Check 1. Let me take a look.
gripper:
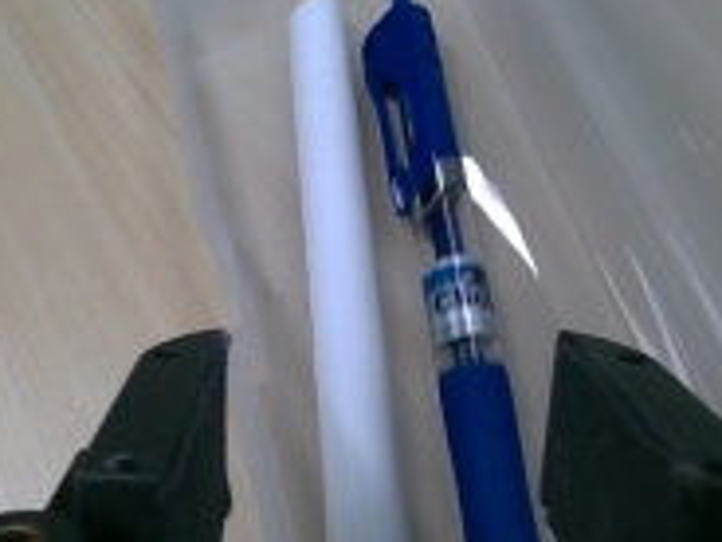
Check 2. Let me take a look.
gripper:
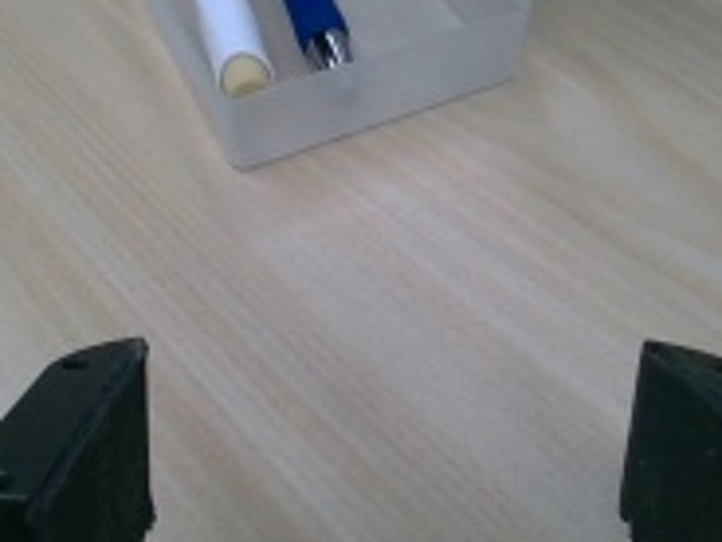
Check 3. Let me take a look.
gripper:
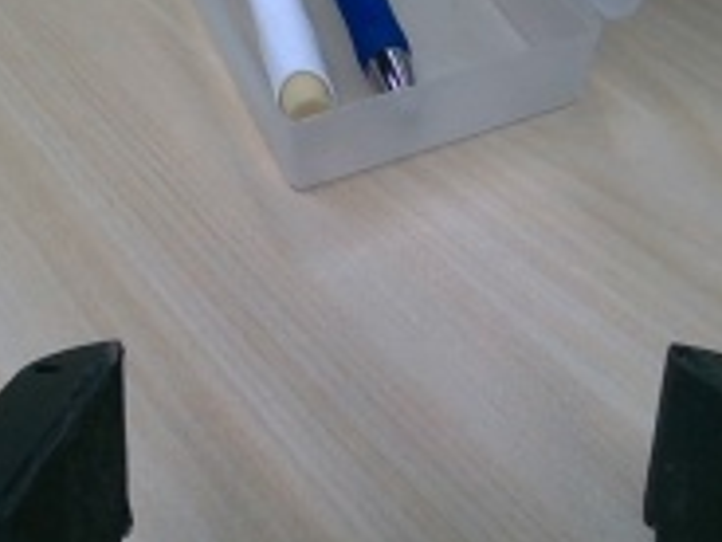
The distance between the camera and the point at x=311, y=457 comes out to 14.5 cm.
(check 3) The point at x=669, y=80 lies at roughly 20.1 cm from the camera.
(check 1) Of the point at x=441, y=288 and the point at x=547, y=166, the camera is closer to the point at x=441, y=288.
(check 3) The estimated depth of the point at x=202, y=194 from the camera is 18.0 cm.
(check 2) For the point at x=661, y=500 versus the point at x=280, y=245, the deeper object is the point at x=280, y=245.
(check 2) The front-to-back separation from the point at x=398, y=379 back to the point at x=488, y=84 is 4.4 cm.
